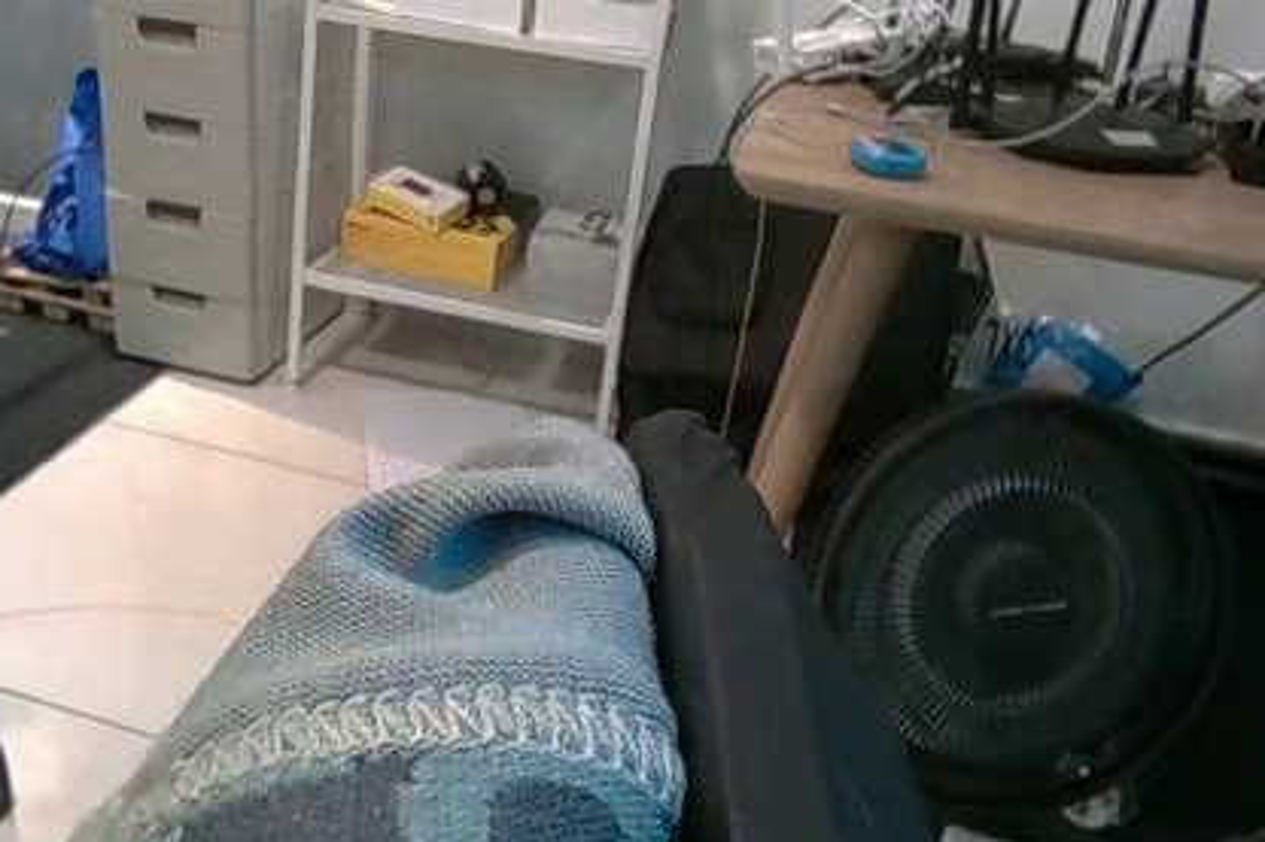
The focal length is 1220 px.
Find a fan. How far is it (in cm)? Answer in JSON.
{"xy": [1020, 560], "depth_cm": 98.1}
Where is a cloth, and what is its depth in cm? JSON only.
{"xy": [399, 825], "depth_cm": 7.2}
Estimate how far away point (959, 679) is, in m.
0.99
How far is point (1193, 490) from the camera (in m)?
0.97
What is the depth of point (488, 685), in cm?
7.0
